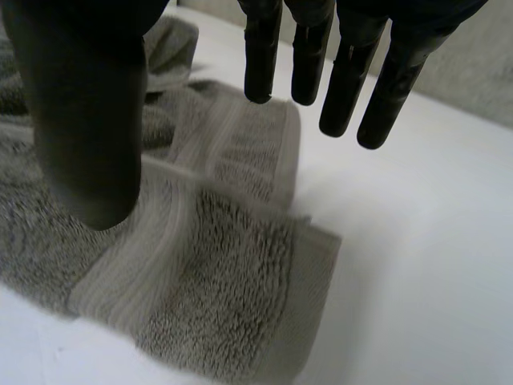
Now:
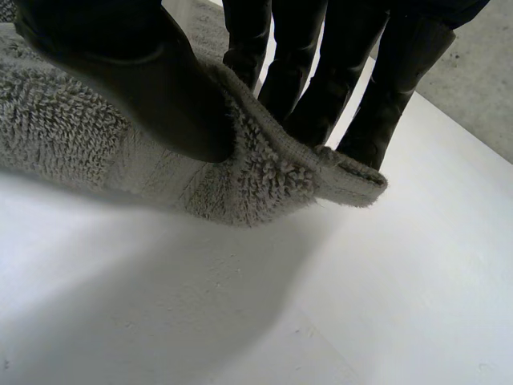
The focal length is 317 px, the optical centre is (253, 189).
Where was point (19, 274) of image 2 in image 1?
out of view
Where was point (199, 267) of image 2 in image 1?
out of view
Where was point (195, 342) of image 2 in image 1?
out of view
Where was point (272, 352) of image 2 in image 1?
out of view
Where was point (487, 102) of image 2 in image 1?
out of view
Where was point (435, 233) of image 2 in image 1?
out of view
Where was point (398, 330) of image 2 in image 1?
out of view
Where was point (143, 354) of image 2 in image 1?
out of view
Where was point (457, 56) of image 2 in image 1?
out of view
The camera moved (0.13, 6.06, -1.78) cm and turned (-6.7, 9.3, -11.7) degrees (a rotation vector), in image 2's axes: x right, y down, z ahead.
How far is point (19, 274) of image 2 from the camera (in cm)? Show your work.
Same point in image 1: out of view, so can't triangulate
Estimated depth ≈ 11.9 cm
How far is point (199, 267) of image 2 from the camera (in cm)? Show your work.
Same point in image 1: out of view, so can't triangulate
Estimated depth ≈ 14.8 cm
